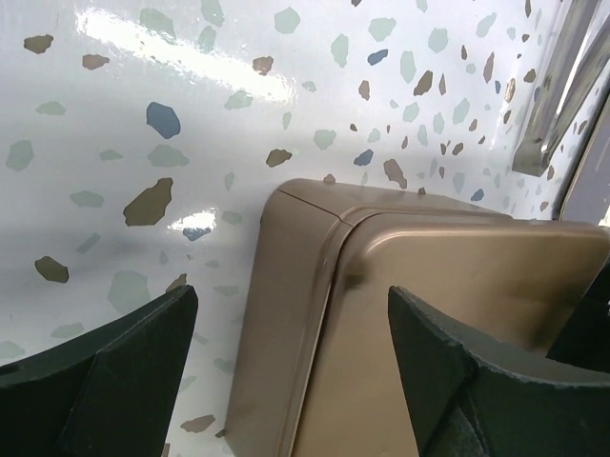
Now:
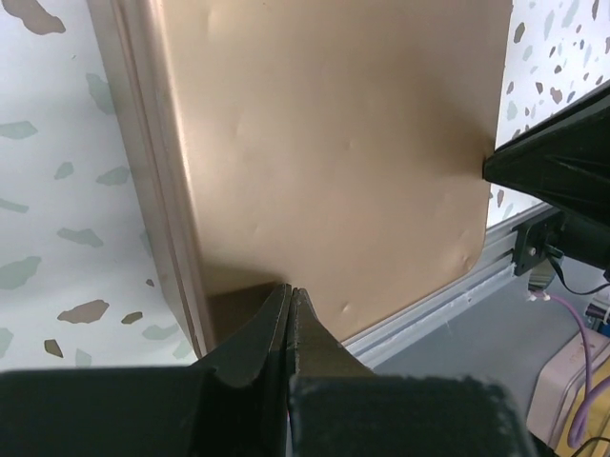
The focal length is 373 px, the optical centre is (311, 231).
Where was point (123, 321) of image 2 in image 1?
[216, 435]
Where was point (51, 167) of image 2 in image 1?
[234, 315]
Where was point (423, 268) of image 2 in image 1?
hidden
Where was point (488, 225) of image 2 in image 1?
hidden
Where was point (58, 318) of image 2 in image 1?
[181, 426]
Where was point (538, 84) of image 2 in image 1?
hidden
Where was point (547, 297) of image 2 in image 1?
out of view
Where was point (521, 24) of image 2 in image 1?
hidden
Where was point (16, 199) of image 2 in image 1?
[205, 334]
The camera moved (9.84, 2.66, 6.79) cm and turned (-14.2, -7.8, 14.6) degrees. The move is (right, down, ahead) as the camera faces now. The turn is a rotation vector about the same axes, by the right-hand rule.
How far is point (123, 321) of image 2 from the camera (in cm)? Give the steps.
In image 1: (216, 435)
Lens distortion: small
With the camera's turn undone = (216, 435) rotated by (14.2, 7.8, -14.6) degrees = (312, 335)
Disparity in x = 312 − 123 = 189 px
Pixels from centre = 312 − 311 = 1 px
Depth = (focal length × move right − pixels from centre × move ahead) / disparity = (373 × 9.84 − 1 × 6.79) / 189 = (3670.32 − 6.79) / 189 = 3663.53 / 189 = 19.4 cm
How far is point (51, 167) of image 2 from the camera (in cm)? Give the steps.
In image 1: (234, 315)
Lens distortion: small
With the camera's turn undone = (234, 315) rotated by (14.2, 7.8, -14.6) degrees = (298, 231)
Disparity in x = 298 − 51 = 247 px
Pixels from centre = 298 − 311 = -13 px
Depth = (focal length × move right − pixels from centre × move ahead) / disparity = (373 × 9.84 − (-13) × 6.79) / 247 = (3670.32 − (-88.27)) / 247 = 3758.59 / 247 = 15.2 cm
